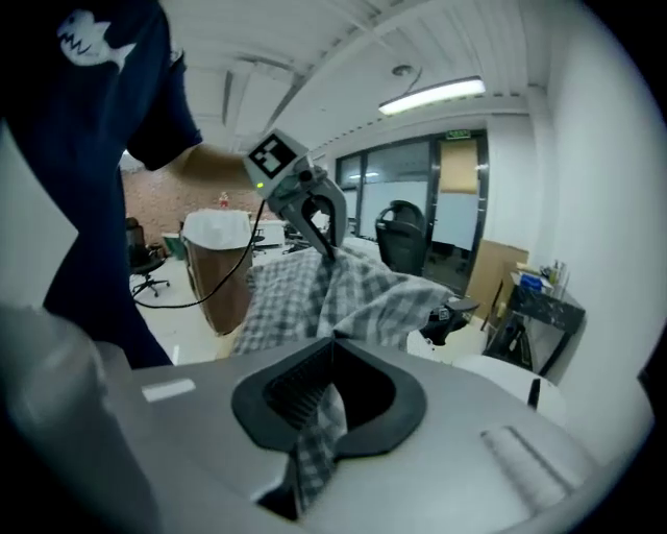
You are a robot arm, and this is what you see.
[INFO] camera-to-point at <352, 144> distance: 10.0 ft
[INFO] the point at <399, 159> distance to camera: 8.6 ft
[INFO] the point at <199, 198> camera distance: 10.2 ft
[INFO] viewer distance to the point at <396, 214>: 2.6 ft
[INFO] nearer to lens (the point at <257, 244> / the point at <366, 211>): the point at <366, 211>
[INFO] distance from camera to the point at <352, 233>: 12.8 ft
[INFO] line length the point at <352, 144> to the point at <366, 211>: 5.1 ft
